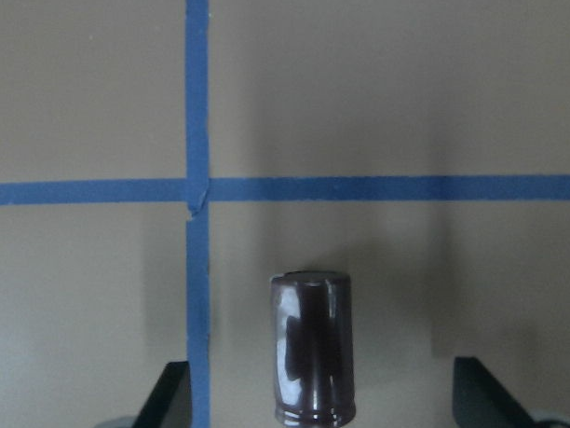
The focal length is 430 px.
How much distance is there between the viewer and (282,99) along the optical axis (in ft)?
0.572

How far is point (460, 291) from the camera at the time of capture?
0.542 feet

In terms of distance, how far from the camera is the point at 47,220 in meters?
0.187

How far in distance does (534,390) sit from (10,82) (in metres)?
0.250

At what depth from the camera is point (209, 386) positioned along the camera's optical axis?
0.178 metres

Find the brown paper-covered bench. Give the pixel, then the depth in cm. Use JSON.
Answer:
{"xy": [413, 92], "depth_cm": 16.8}

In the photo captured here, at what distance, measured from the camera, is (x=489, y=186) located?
164 millimetres

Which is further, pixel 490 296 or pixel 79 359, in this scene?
pixel 79 359

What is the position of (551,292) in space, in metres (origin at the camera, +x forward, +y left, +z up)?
(0.161, -0.100, -0.029)

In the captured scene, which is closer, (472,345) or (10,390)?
(472,345)

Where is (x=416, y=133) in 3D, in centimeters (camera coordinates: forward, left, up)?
(16.8, -5.1, 3.1)

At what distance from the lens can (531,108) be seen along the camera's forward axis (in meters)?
0.162

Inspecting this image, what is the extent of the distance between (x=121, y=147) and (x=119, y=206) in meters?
0.025

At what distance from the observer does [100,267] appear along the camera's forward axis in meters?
0.184

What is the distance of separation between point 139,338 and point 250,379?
0.163 feet

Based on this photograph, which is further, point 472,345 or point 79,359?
point 79,359

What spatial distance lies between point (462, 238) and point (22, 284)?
7.31 inches

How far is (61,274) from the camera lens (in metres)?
0.186
